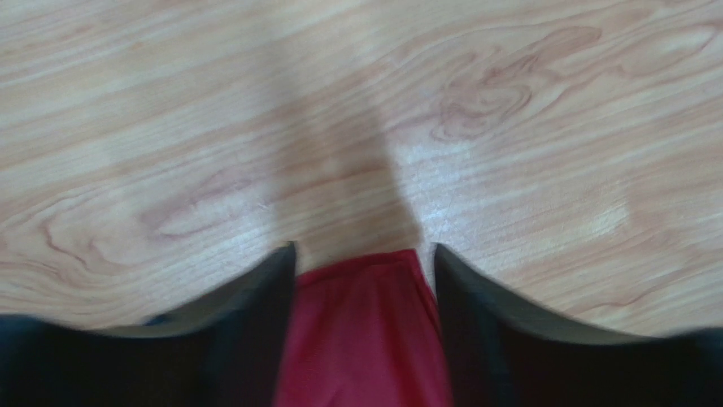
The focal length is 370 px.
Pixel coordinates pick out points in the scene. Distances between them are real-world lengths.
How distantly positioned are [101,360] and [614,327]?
21.5 centimetres

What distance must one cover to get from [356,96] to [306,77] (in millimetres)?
22

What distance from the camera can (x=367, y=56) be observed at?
14.9cm

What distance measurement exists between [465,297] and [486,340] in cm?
1.8

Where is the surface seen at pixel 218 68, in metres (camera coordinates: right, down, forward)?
(-0.059, -0.055, 0.145)

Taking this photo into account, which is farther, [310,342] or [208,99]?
[310,342]

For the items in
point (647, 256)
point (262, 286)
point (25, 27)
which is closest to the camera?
point (262, 286)

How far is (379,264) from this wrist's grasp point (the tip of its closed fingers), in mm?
20

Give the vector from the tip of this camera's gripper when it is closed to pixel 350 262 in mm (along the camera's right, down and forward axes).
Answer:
(-7, 6, 17)

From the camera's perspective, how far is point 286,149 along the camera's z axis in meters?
0.154

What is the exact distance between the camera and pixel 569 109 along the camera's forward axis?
159 millimetres

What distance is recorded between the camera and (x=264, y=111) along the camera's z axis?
5.90 inches

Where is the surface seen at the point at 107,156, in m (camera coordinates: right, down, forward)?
(-0.106, -0.021, 0.149)

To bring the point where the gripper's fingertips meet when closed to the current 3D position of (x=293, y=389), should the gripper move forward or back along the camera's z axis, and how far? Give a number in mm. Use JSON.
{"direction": "forward", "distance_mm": 25}

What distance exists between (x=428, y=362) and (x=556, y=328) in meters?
0.119

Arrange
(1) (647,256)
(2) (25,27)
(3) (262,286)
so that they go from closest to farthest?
(3) (262,286) < (2) (25,27) < (1) (647,256)

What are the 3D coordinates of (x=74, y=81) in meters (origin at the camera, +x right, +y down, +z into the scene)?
(-0.115, -0.049, 0.142)

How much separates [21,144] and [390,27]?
6.10 inches

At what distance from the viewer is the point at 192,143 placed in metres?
0.150

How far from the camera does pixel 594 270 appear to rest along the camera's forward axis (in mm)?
176

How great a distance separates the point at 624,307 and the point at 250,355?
0.184m

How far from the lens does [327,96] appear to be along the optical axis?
0.151 m

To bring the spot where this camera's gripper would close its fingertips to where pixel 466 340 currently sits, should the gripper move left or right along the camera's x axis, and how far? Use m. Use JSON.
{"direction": "right", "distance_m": 0.027}

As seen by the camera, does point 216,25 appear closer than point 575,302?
Yes

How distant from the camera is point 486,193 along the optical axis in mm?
164

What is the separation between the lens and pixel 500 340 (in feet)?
0.242

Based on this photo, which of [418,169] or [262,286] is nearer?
[262,286]
